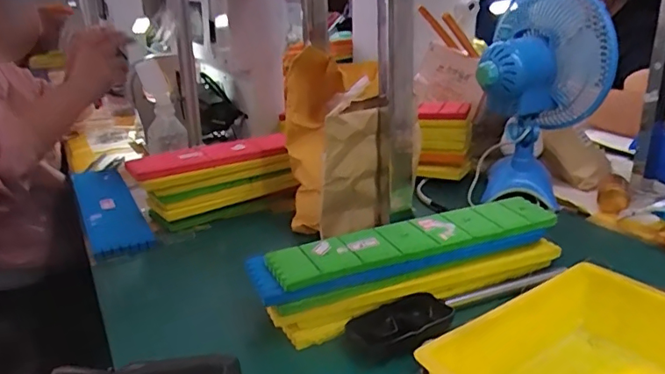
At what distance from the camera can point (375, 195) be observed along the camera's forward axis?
0.654 m

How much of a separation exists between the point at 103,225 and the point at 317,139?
13.51 inches

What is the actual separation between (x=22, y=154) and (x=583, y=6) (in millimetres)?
840

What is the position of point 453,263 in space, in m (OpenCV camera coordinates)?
(0.132, 0.084, 0.587)

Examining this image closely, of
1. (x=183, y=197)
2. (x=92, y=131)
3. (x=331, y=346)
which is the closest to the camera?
(x=331, y=346)

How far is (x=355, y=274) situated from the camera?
1.764 feet

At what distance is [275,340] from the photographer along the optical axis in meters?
0.528

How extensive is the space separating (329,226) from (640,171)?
56.5 cm

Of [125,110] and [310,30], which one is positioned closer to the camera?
[310,30]

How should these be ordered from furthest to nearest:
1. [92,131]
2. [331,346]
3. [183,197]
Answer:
[92,131]
[183,197]
[331,346]

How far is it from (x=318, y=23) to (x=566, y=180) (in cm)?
50.2

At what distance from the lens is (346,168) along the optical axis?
2.033 ft

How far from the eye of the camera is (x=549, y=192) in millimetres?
835

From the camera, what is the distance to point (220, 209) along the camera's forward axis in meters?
0.806

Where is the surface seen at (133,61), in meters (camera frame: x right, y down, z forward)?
(-0.387, -0.243, 1.042)

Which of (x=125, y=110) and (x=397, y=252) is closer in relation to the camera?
(x=397, y=252)

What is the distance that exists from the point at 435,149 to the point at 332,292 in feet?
1.435

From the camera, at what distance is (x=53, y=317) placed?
3.351ft

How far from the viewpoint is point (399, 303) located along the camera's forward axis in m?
0.563

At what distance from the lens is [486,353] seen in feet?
1.468

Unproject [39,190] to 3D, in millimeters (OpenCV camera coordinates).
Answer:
(-527, 6, 965)

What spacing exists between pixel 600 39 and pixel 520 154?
19.6 centimetres

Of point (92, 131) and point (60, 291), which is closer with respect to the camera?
point (60, 291)
